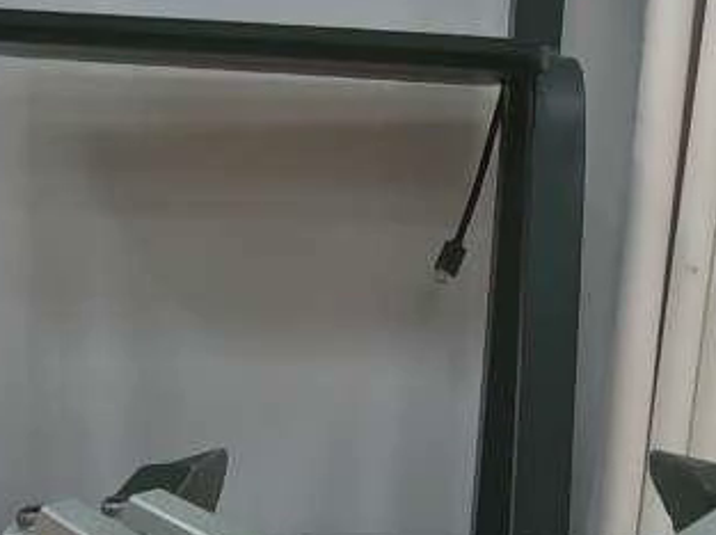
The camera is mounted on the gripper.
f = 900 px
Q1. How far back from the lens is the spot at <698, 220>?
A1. Maybe 28.5 inches.

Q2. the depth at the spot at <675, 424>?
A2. That's 29.7 inches.

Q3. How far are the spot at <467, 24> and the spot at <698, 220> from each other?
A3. Looks like 11.2 inches.

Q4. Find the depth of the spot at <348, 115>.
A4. It's roughly 33.7 inches from the lens.

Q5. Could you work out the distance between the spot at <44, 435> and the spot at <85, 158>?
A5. Around 11.4 inches, point to point.

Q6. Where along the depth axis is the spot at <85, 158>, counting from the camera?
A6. I'd say 34.6 inches.

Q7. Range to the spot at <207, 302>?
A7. Its depth is about 35.4 inches.

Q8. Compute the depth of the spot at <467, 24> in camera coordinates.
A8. That's 33.1 inches.

